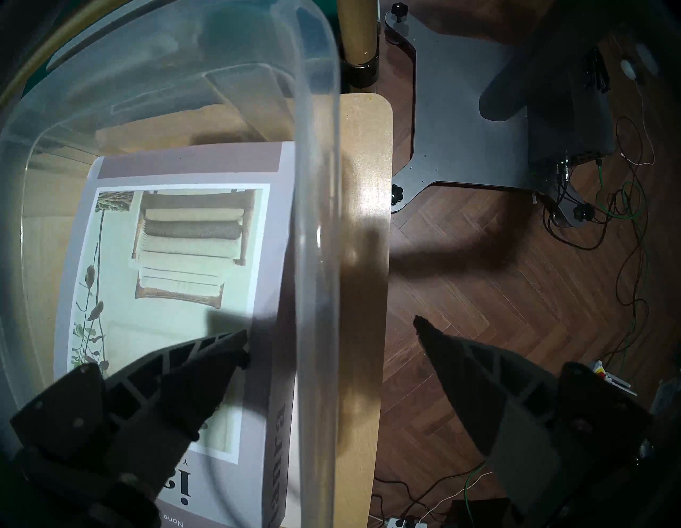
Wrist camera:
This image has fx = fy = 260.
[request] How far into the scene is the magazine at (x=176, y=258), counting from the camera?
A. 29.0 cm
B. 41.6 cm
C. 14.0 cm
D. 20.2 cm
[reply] C. 14.0 cm
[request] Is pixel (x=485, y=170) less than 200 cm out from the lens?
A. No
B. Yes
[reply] B. Yes
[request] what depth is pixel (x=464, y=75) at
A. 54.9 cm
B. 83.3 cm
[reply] B. 83.3 cm
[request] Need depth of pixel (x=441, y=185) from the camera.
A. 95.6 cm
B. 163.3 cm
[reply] A. 95.6 cm
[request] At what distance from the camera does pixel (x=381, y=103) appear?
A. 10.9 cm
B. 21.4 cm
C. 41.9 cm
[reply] B. 21.4 cm
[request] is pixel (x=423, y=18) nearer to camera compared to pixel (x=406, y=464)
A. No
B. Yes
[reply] B. Yes
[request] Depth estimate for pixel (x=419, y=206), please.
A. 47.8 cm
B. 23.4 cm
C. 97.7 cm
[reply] C. 97.7 cm
